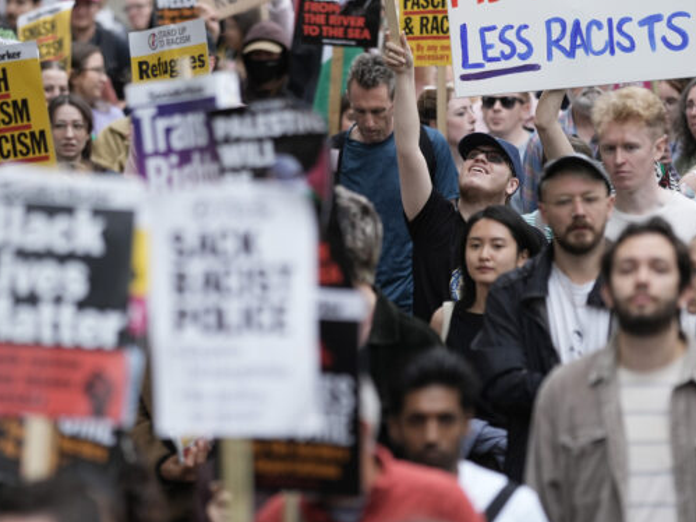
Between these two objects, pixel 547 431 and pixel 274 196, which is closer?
pixel 274 196

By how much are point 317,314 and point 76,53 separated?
1522 centimetres

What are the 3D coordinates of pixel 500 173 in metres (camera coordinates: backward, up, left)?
(-17.20, 0.36, -0.63)

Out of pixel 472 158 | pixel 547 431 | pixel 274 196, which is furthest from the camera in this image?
pixel 472 158

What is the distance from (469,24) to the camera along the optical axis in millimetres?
17562

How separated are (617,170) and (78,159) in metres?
4.88

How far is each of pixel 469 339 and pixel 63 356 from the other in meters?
5.07

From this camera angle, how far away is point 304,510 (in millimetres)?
10218

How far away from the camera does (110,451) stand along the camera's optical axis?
33.7 feet

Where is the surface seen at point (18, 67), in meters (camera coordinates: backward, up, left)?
(-17.09, 0.79, 1.35)

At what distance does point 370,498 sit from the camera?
10.0 metres

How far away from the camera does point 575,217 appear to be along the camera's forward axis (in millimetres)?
13574

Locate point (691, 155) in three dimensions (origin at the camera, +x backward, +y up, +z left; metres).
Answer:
(-20.62, 0.52, -1.69)

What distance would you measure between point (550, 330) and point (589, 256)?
1.19 feet

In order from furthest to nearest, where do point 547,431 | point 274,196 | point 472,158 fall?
point 472,158 → point 547,431 → point 274,196

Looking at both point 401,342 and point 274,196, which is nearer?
point 274,196

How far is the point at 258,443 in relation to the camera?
10.1 metres

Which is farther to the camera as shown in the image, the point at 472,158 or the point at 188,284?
the point at 472,158

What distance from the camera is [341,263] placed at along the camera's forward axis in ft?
39.8

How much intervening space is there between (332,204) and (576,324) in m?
0.97

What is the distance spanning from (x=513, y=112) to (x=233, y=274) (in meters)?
11.0

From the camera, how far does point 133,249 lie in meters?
9.70

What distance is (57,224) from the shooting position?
9.55 m
